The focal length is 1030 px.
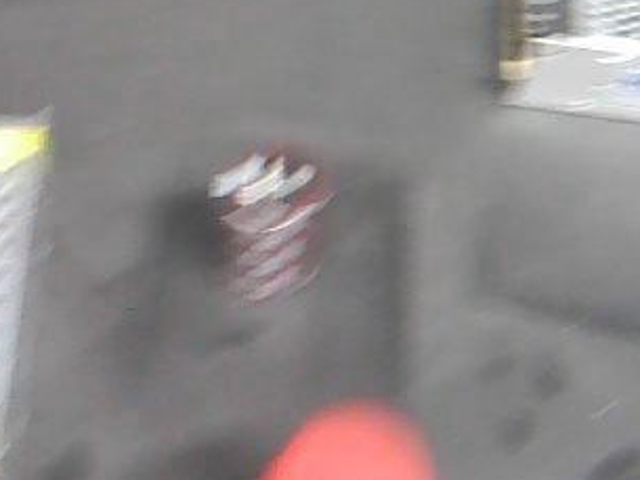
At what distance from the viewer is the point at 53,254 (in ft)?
1.234

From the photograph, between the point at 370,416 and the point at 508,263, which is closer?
the point at 370,416

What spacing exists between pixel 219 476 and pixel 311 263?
8.9 cm

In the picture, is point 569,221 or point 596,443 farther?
point 569,221

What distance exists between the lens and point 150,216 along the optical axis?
38.8cm

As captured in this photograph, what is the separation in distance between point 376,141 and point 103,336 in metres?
0.136

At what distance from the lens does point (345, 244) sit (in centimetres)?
39.0

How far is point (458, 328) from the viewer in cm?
37.4

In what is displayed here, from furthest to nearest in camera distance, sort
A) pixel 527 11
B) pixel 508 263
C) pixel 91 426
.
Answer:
1. pixel 527 11
2. pixel 508 263
3. pixel 91 426

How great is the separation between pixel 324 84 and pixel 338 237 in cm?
7.7

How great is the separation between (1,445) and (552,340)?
19.3 centimetres

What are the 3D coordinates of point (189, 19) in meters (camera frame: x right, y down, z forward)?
(-0.057, -0.096, 0.447)

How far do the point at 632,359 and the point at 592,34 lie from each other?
0.415 feet

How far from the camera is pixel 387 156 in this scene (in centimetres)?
41.5

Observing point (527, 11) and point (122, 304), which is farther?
point (527, 11)

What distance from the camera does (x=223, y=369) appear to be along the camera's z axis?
0.357 metres

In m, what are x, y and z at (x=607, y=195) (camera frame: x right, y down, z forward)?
(0.113, -0.017, 0.413)

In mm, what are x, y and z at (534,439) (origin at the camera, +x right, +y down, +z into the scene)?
(72, 67, 353)

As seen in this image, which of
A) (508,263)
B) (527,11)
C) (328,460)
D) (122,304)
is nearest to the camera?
(328,460)

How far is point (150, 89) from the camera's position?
1.389 ft

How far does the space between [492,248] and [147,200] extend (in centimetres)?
13.2

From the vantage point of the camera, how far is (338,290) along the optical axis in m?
0.378

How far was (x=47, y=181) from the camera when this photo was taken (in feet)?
1.290
